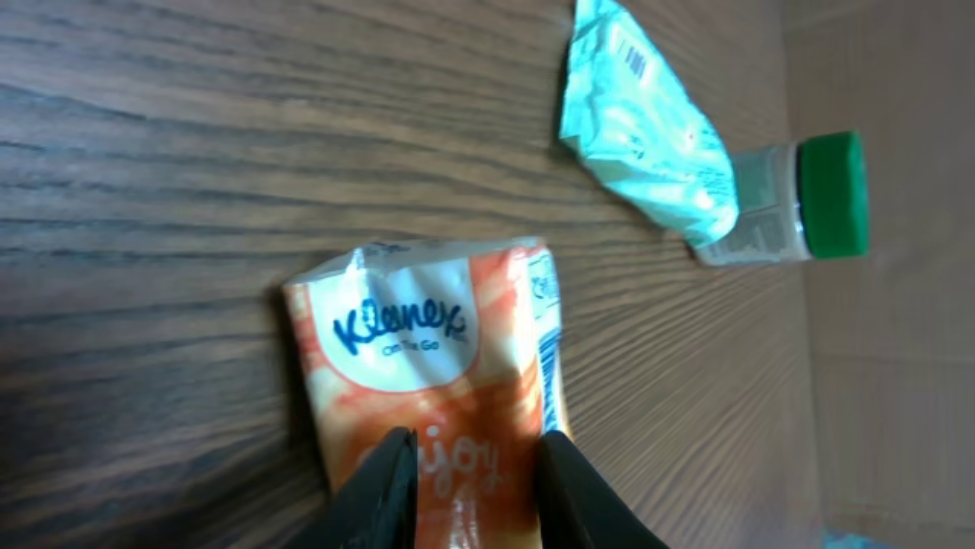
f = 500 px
(1) If the gripper were directly over the orange Kleenex tissue pack but should be over the pale mint-green packet @ 642,136, which way should it shift to correct the error, left or right?
Solution: right
(2) If this photo were rotated 90 degrees counterclockwise, would the orange Kleenex tissue pack be below or above the green lid?
Solution: below
(3) In the horizontal range covered by the green lid and the pale mint-green packet @ 642,136, is the pale mint-green packet @ 642,136 at the right or left end?
Solution: left
